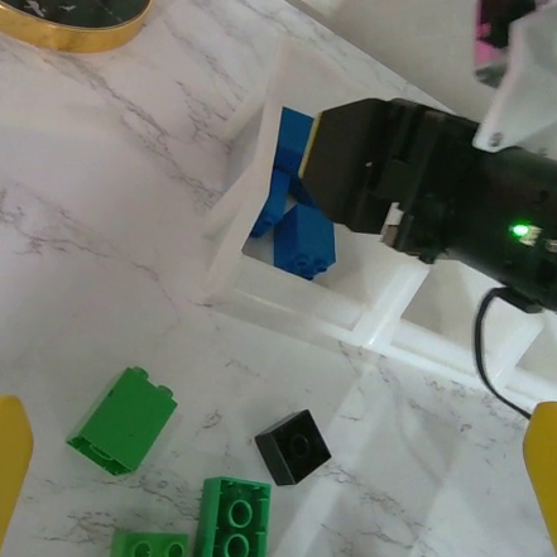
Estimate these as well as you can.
1. If a conveyor moved the green brick seen at (115, 437) sideways until it reached the gripper, would it carry the green brick seen at (115, 437) right or left in the camera image?
right
2. Which direction, left or right, in the camera's frame, would you tell someone to slide the gripper so it sits level with the green lego seen at (138, 553) side to side?
left
3. Working up from the photo's lower edge, would the green brick seen at (115, 437) be met sooner than the green lego seen at (138, 553)?
no
